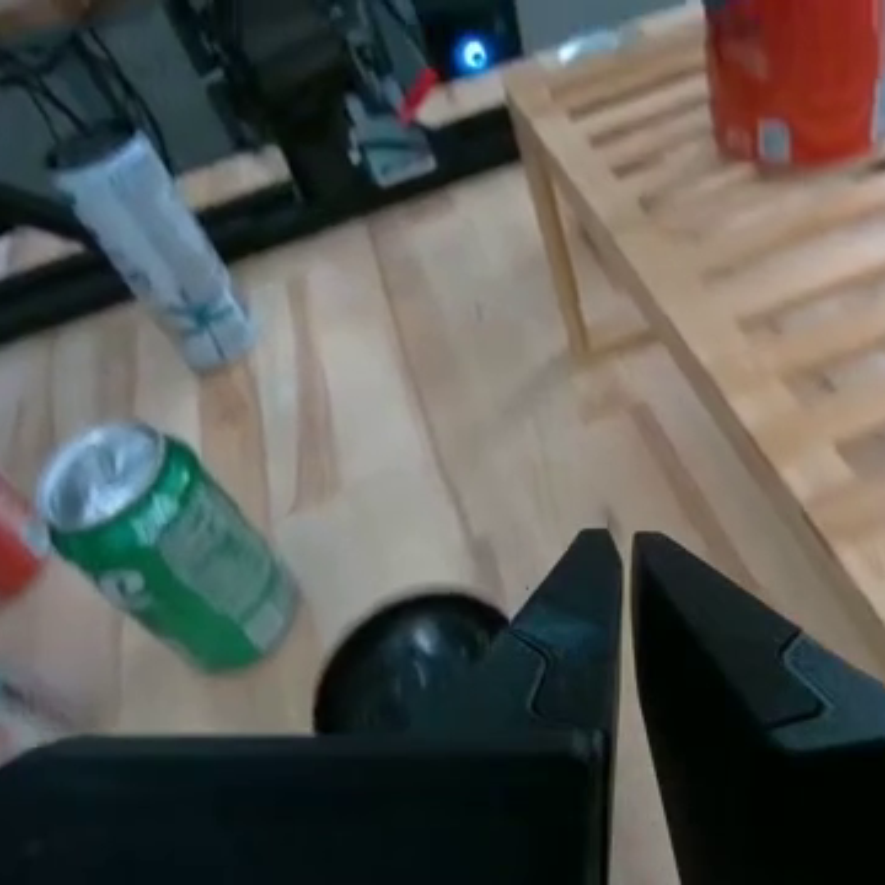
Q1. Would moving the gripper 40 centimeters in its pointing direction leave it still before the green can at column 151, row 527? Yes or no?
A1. No

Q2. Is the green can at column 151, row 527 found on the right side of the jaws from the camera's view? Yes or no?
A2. No

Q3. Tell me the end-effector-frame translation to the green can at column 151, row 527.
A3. 17.3 centimeters to the left; 8.8 centimeters down; 18.3 centimeters forward

